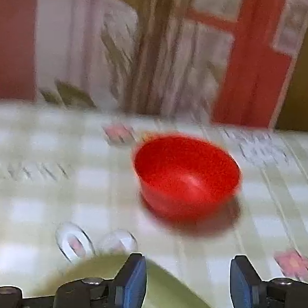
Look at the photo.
[request] checking depth order, pixel (207, 91) or the red bowl near (187, 176) nearer the camera?
Options: pixel (207, 91) | the red bowl near (187, 176)
[reply] the red bowl near (187, 176)
[request] what's the real distance the red bowl near (187, 176) to pixel (167, 144)
Options: 2.5 cm | 4.6 cm | 0.7 cm | 1.4 cm
[reply] 4.6 cm
[request] Please compute the straight-line distance between pixel (176, 240) and pixel (101, 8).
Options: 19.0 cm | 32.5 cm
[reply] 32.5 cm
[request] Between pixel (32, 44) and pixel (176, 240), which is at greater depth?
Options: pixel (176, 240) | pixel (32, 44)
[reply] pixel (32, 44)
